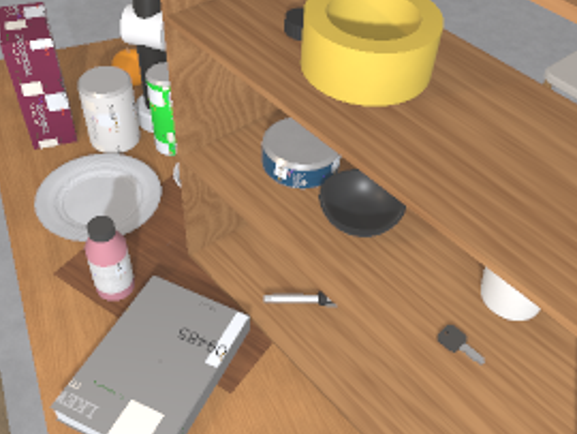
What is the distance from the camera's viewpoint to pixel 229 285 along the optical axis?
2.644 ft

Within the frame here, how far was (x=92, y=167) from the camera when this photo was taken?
3.058 feet

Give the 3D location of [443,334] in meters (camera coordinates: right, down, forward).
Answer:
(0.136, 0.103, 0.566)

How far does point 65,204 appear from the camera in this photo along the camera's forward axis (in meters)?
0.89

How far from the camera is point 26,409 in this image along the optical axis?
1669mm

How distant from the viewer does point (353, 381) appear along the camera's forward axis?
72.4 centimetres

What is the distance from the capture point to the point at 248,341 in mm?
761

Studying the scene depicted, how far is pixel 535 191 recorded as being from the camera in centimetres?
45.3

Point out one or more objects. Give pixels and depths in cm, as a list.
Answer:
- can (110, 110): 90.5 cm
- bowl (360, 204): 66.9 cm
- plate (97, 193): 90.6 cm

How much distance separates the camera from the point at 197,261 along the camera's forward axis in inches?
32.69

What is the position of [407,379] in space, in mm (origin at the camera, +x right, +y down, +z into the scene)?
(134, 184, 729)
